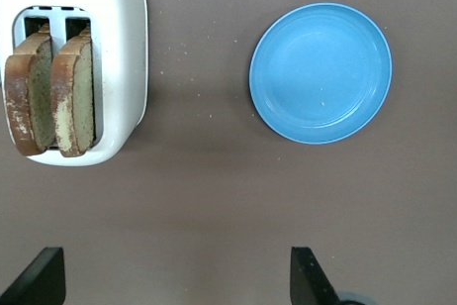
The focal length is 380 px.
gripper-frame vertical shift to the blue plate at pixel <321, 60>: 3.9 inches up
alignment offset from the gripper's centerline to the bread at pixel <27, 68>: 5.6 inches left, then 3.3 inches up
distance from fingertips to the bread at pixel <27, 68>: 9.4 inches
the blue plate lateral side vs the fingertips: Right
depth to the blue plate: 21.5 inches
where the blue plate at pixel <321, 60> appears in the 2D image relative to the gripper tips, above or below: Above
